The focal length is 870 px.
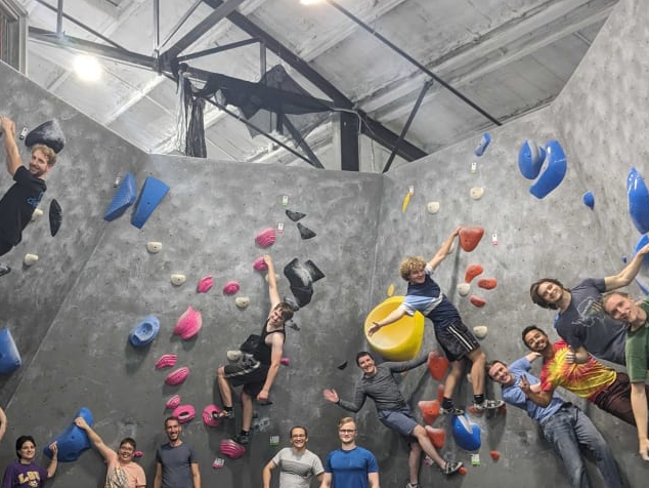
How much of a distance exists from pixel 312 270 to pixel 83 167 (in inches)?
82.0

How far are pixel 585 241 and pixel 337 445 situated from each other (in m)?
2.61

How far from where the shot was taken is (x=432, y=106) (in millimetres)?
8694

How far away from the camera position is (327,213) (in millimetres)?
6815

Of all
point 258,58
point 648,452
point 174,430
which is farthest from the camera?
point 258,58

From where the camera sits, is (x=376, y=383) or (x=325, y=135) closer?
(x=376, y=383)

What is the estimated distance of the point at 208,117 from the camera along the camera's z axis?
32.6 feet

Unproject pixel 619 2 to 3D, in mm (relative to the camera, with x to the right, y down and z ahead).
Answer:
(1382, -1129, 4368)

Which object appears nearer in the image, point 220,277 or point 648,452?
point 648,452

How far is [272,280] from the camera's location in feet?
21.7

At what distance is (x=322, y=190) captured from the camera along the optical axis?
6806 mm

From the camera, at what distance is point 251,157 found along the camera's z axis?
34.1 ft

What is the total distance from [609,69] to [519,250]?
4.80 feet

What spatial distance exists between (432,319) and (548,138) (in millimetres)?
1429

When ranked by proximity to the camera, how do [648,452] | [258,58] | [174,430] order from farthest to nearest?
[258,58] → [174,430] → [648,452]

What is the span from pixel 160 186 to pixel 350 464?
93.2 inches

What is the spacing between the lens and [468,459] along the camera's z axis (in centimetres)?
601

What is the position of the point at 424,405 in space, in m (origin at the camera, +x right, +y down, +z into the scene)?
(0.71, 1.16, 6.25)

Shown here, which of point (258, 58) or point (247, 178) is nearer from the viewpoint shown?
point (247, 178)

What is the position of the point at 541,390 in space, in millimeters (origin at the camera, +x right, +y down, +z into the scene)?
(1310, 892, 5389)

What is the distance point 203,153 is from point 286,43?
5.01 ft

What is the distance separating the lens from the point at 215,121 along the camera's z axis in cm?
997

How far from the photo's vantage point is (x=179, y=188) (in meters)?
6.34
